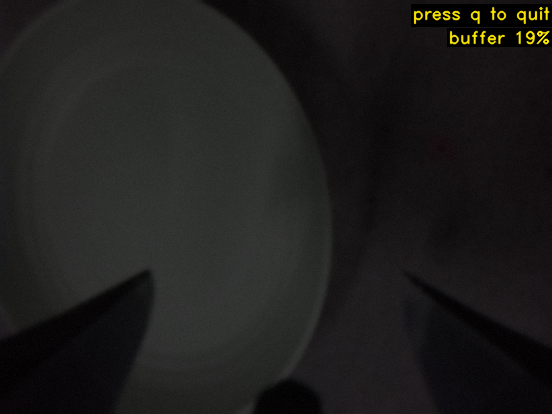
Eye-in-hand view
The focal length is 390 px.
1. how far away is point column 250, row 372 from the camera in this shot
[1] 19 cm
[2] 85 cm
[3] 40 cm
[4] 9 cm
1
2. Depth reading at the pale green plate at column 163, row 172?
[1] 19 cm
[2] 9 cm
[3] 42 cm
1
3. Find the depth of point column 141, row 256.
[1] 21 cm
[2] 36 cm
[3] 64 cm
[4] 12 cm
1
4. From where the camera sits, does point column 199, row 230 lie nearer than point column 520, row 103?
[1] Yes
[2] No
2
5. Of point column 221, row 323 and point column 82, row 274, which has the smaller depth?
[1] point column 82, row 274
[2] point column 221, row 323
2
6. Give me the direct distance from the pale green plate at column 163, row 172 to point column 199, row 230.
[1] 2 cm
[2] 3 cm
2
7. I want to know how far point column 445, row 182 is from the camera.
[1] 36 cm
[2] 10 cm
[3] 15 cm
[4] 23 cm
3
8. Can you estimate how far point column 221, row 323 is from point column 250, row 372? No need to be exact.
3 cm.
